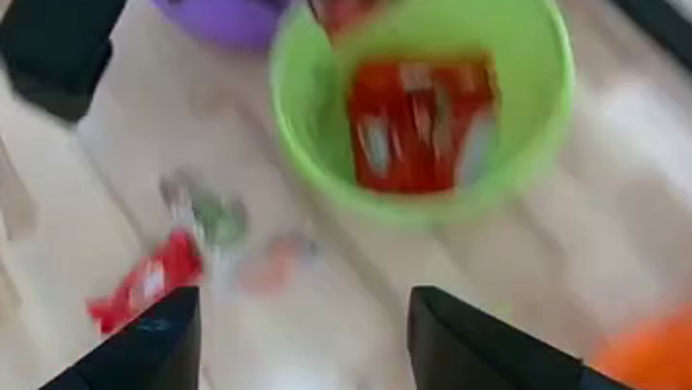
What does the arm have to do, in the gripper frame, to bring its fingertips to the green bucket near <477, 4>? Right by 10.9 centimeters; up by 4.3 centimeters; forward by 27.1 centimeters.
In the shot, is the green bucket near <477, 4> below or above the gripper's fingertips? Above.
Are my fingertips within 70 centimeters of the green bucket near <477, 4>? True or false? True.
